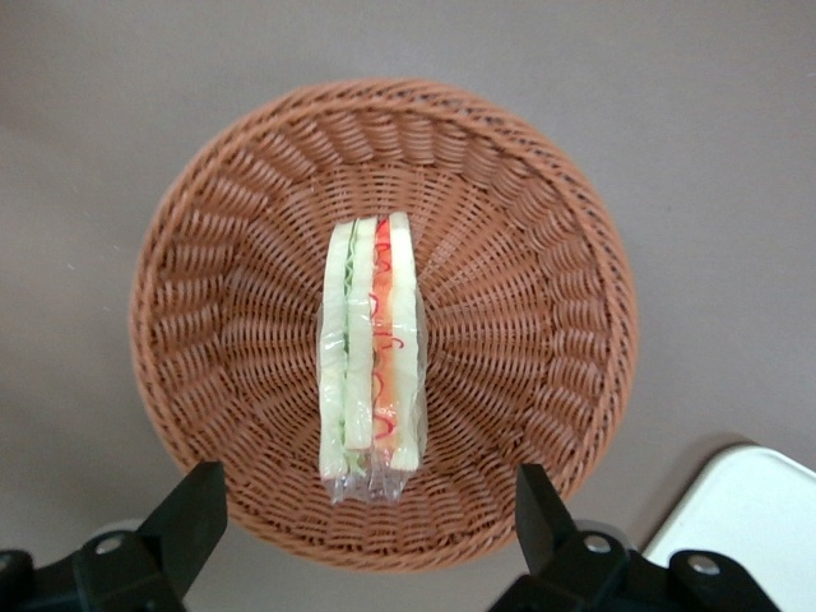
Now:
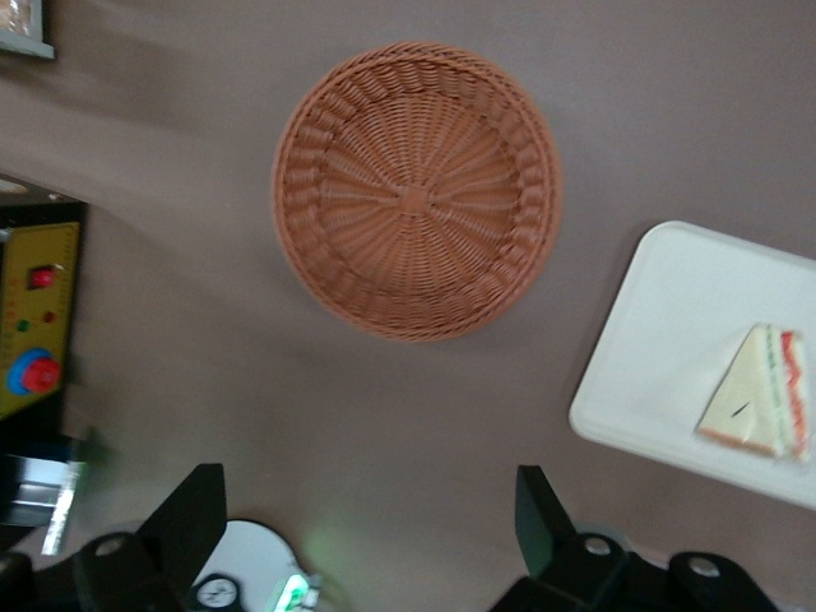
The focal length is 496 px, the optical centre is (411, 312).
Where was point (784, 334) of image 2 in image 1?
out of view
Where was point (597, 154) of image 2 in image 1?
[675, 324]
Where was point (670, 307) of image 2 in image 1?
hidden
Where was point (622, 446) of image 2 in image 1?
out of view
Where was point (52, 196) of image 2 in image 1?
out of view
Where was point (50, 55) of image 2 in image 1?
out of view
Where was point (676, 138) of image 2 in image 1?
[793, 326]
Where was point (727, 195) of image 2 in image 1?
out of view
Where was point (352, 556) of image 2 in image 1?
out of view
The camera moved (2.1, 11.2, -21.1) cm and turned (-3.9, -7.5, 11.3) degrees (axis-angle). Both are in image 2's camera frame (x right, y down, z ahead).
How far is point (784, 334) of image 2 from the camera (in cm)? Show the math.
Same point in image 1: out of view, so can't triangulate
Depth by eye: about 53.9 cm
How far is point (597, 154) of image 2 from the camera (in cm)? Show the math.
Same point in image 1: (675, 324)
Lens distortion: small
Corrected for the turn = (675, 324) rotated by (3.9, 7.5, -11.3) degrees = (760, 227)
Parallax in x = 760 - 597 = 163 px
Pixels from centre = 760 - 411 = 349 px
Depth = (focal length * move right - pixels from centre * move ahead) / parallax = (496 * 2.1 - 349 * (-21.1)) / 163 = (1041.6 - (-7363.9)) / 163 = 8405.5 / 163 = 51.6 cm
